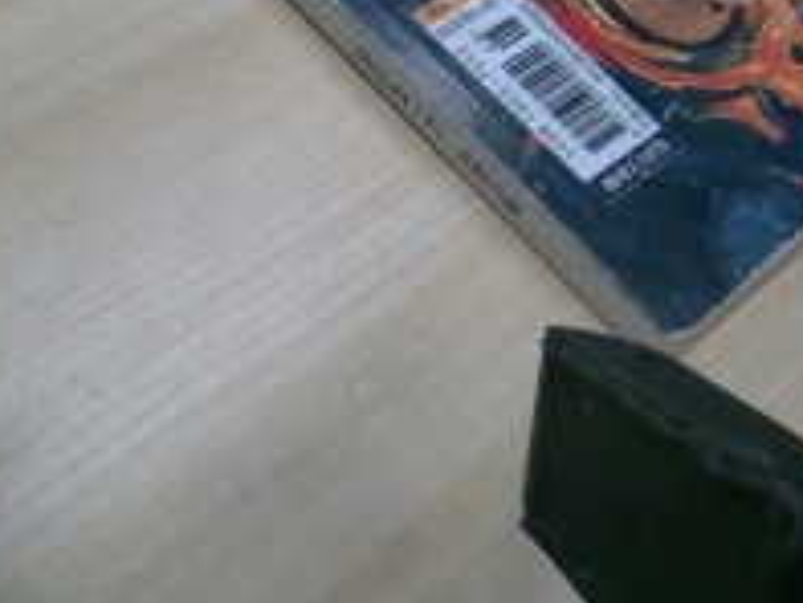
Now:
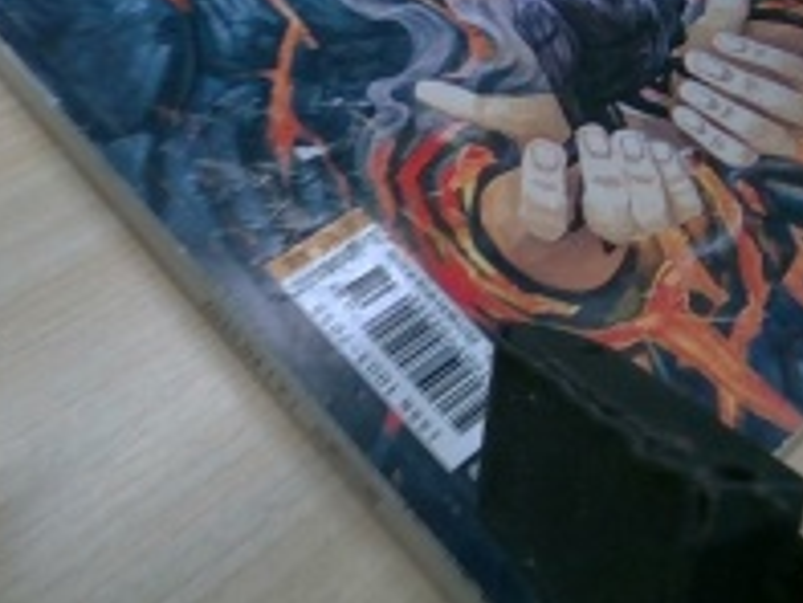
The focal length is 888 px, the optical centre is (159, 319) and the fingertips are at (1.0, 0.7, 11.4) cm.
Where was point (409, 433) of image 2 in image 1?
[549, 152]
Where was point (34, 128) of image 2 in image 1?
out of view
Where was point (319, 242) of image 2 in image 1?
out of view
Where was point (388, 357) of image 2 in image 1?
[525, 90]
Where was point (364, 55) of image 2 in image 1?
out of view
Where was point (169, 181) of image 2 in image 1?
out of view
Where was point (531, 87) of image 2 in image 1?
out of view
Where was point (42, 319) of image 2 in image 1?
[207, 66]
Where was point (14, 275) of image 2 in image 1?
[174, 30]
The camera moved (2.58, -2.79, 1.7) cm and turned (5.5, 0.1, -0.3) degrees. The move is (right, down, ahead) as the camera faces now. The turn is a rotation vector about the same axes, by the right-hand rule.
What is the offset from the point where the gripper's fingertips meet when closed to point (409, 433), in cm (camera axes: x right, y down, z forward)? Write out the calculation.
Match in image 1: (549, 152)
Lens distortion: small
With the camera's turn undone = (549, 152) rotated by (-5.5, -0.1, 0.3) degrees = (543, 241)
Shift in y = 241 - 433 = -192 px
Pixels from centre = 241 - 319 = -78 px
Depth = (focal length * move down - pixels from centre * move ahead) / shift = (888 * (-2.79) - (-78) * 1.7) / (-192) = (-2477.52 - (-132.6)) / (-192) = -2344.92 / (-192) = 12.2 cm
Right of the camera = (x - centre x) * depth / focal length = (409 - 159) * 12.2 / 888 = 3.4 cm
Down from the camera = (y - centre y) * depth / focal length = (433 - 319) * 12.2 / 888 = 1.6 cm
Offset = (right, down, depth) - fingertips = (3.4, 1.6, 12.2) - (1.0, 0.7, 11.4) = (2.4, 0.9, 0.8) cm
Between the fingers? maybe
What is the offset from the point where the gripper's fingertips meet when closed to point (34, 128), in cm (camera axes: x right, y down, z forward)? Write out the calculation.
Match in image 1: out of view, so can't triangulate
Depth by eye ~ 15.3 cm
Right of the camera = (x - centre x) * depth / focal length = (34 - 159) * 15.3 / 888 = -2.2 cm
Down from the camera = (y - centre y) * depth / focal length = (128 - 319) * 15.3 / 888 = -3.3 cm
Offset = (right, down, depth) - fingertips = (-2.2, -3.3, 15.3) - (1.0, 0.7, 11.4) = (-3.2, -4.0, 3.9) cm
Between the fingers? no
